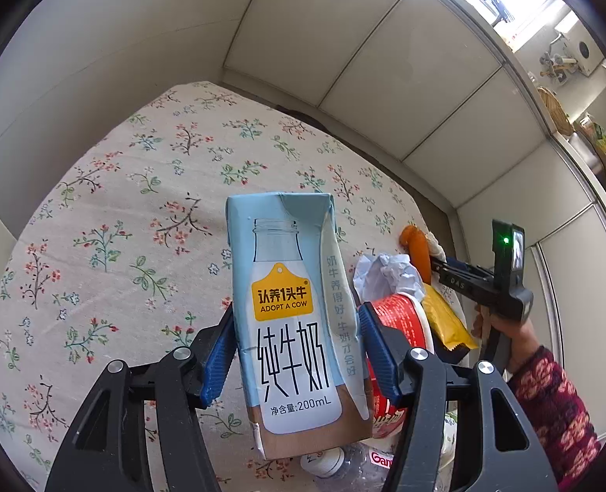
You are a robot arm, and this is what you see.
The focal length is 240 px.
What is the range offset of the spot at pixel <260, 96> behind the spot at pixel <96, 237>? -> 25.0 inches
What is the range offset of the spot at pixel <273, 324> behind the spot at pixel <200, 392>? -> 1.2 inches
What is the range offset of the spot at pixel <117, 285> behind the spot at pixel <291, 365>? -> 2.2 inches
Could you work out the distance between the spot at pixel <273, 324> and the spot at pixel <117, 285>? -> 5.5 inches
